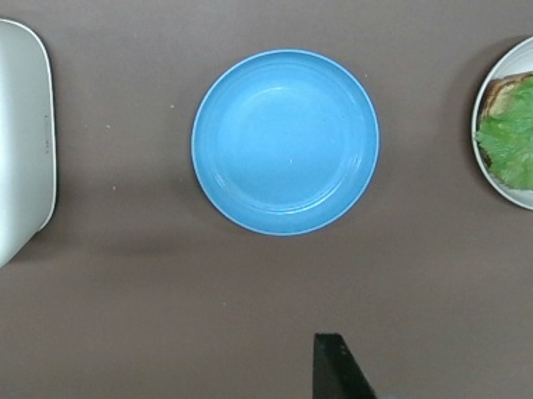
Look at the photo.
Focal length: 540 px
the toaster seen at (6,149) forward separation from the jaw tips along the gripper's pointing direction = 27.4 centimeters
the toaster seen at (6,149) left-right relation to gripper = left
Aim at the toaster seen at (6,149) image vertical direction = up
